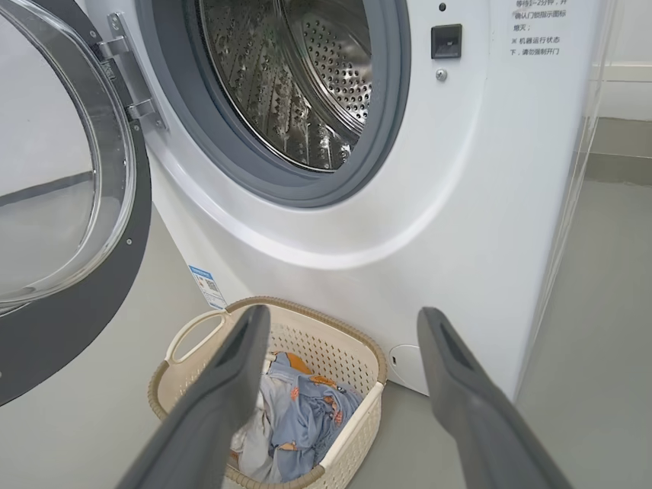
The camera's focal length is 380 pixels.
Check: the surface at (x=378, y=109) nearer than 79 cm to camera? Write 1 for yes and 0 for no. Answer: 1
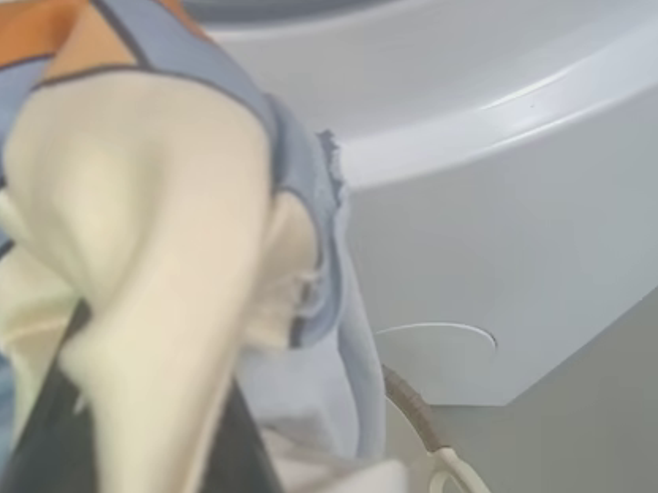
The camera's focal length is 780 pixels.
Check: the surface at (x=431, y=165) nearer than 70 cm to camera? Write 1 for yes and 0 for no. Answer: 1
